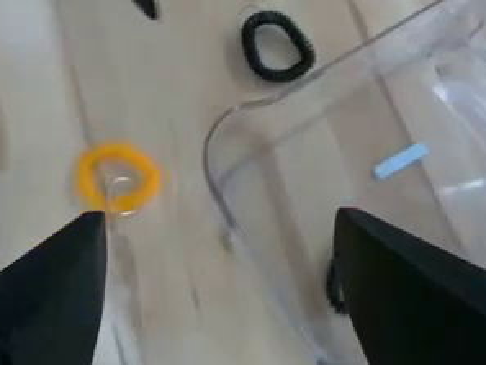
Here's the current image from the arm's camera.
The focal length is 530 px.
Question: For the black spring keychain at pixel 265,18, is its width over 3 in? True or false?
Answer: false

